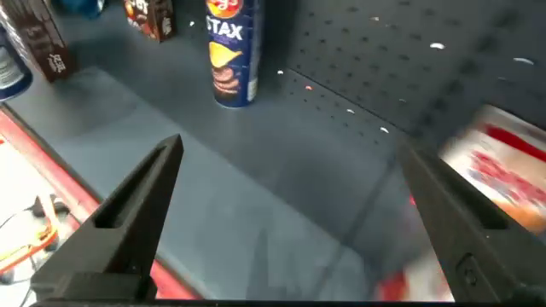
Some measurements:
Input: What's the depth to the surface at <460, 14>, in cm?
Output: 26.8cm
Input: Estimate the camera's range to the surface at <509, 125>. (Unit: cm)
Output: 28.9cm
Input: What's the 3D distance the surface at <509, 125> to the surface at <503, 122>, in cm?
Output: 0.6cm
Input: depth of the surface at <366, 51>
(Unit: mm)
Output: 340mm
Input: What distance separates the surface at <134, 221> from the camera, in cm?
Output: 7.9cm
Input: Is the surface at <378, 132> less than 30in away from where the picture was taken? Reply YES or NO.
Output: YES
